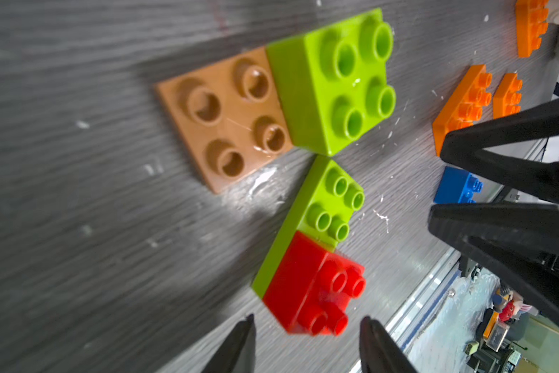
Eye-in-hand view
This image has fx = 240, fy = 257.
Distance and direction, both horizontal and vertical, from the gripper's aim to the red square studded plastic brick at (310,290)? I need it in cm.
Right 0.3 cm and up 2.3 cm.

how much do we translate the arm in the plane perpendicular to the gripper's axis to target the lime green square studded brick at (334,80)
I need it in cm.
Right 0.9 cm and up 8.6 cm.

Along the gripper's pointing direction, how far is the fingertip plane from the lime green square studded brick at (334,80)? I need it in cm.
1.0 cm.

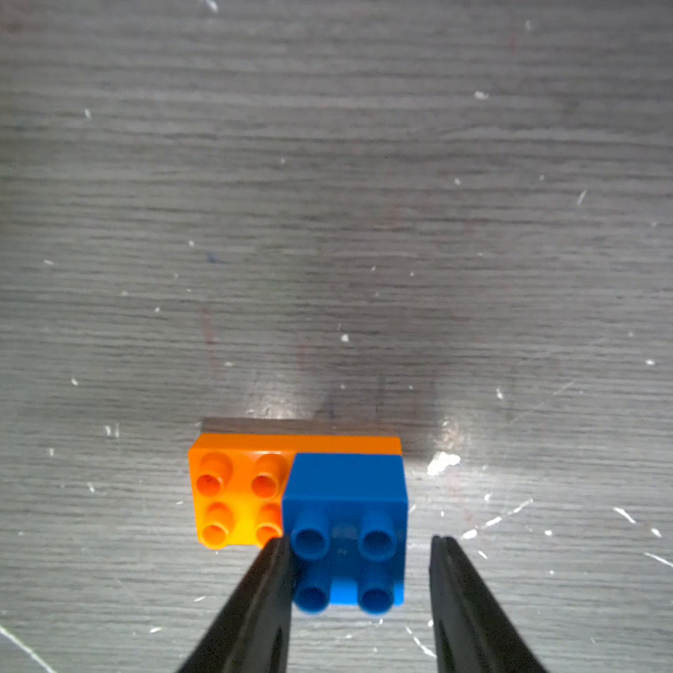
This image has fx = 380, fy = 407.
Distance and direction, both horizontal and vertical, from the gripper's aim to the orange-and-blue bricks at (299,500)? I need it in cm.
Left 1.8 cm and up 1.8 cm.

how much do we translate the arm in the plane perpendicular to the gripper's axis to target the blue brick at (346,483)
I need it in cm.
Left 0.8 cm and up 1.7 cm.

